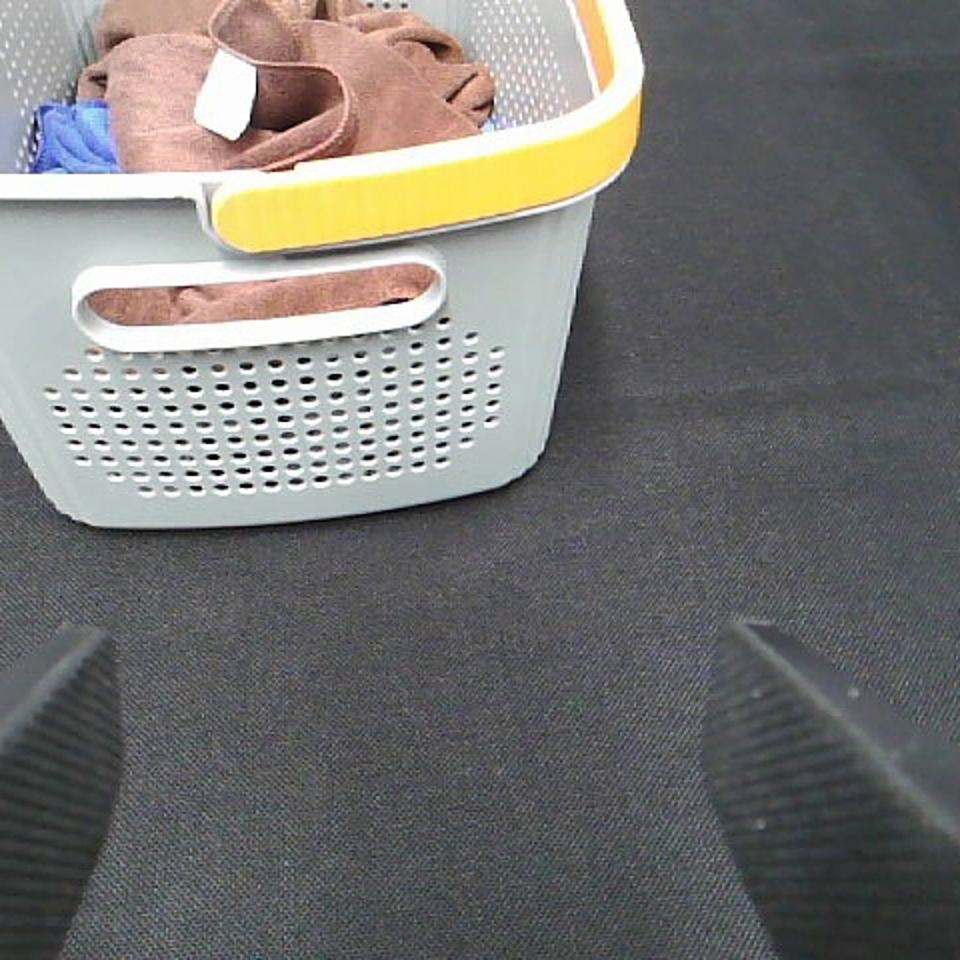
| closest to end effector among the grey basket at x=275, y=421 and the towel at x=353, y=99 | The grey basket |
